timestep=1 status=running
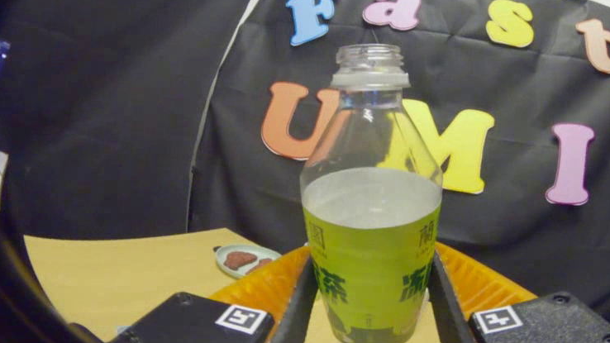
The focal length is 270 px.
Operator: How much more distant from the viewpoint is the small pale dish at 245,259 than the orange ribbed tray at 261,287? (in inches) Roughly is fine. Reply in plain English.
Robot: The offset in depth of the small pale dish at 245,259 relative to the orange ribbed tray at 261,287 is 23 inches.
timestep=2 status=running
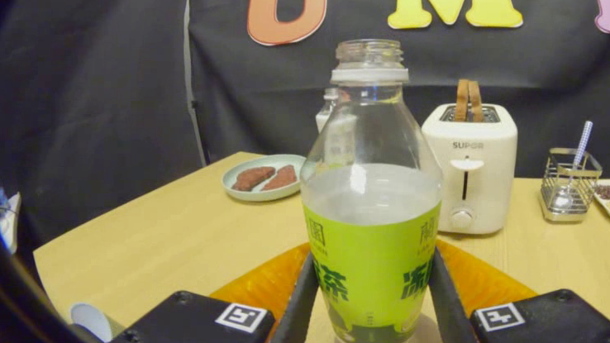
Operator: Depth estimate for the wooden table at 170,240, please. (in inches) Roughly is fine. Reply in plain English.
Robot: The depth at the wooden table at 170,240 is 14 inches.
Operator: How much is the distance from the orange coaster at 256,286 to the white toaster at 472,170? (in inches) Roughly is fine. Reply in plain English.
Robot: A string stretched from the orange coaster at 256,286 to the white toaster at 472,170 would measure 11 inches.
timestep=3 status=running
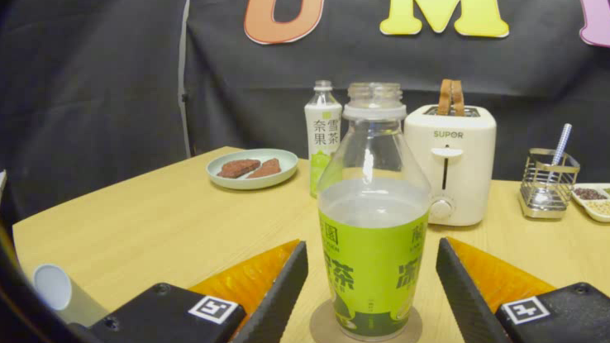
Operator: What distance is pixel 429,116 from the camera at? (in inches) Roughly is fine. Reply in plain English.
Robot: From the viewpoint of this photo, pixel 429,116 is 12 inches away.
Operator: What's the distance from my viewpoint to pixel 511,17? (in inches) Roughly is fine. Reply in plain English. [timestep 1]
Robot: Pixel 511,17 is at a depth of 22 inches.
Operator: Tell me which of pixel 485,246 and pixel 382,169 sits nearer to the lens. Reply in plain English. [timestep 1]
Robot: Of the two, pixel 485,246 and pixel 382,169, the one nearest the camera is pixel 382,169.
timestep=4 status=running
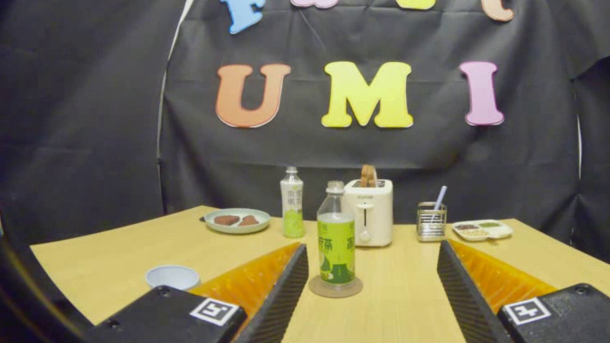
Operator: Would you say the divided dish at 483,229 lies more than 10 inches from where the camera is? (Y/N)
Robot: Y
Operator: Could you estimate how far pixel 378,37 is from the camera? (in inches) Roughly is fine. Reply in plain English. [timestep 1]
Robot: The camera sees pixel 378,37 at a depth of 31 inches.
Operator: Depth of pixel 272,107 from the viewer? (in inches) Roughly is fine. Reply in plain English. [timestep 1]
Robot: Seen from the camera, pixel 272,107 lies at a depth of 38 inches.
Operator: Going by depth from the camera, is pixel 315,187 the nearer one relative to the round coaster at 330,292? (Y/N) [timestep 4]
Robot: N
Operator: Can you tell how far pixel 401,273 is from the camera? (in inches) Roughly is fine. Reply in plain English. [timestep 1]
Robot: The estimated depth of pixel 401,273 from the camera is 4 inches.
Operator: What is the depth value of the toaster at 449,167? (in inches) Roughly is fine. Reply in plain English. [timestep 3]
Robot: Looking through the camera, the toaster at 449,167 is about 12 inches away.
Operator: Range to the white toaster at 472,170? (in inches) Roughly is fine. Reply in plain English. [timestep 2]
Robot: Judging by eye, the white toaster at 472,170 is 10 inches from the camera.
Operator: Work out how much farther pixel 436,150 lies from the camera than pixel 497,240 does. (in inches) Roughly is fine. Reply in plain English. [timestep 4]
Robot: The difference in camera distance, pixel 436,150 minus pixel 497,240, is 11 inches.
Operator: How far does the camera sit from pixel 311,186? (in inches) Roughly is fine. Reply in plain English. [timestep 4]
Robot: Measured from the camera, pixel 311,186 is 37 inches away.
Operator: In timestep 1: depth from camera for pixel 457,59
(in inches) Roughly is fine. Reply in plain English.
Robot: Pixel 457,59 appears at a camera distance of 26 inches.
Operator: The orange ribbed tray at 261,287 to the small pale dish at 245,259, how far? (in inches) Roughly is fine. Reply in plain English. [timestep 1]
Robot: The distance separating the orange ribbed tray at 261,287 and the small pale dish at 245,259 is roughly 25 inches.
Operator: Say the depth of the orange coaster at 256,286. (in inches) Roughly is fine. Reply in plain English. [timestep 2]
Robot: The depth of the orange coaster at 256,286 is 4 inches.
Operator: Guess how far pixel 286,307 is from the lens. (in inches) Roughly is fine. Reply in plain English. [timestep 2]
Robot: The estimated depth of pixel 286,307 from the camera is 4 inches.
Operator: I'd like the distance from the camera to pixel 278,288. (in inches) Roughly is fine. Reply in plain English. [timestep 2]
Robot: Along the camera's viewing axis, pixel 278,288 is 4 inches out.
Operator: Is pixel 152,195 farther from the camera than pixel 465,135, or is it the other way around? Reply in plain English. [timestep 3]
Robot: For pixel 152,195 versus pixel 465,135, the deeper object is pixel 152,195.
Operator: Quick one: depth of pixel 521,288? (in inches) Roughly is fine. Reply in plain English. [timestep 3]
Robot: Seen from the camera, pixel 521,288 lies at a depth of 3 inches.
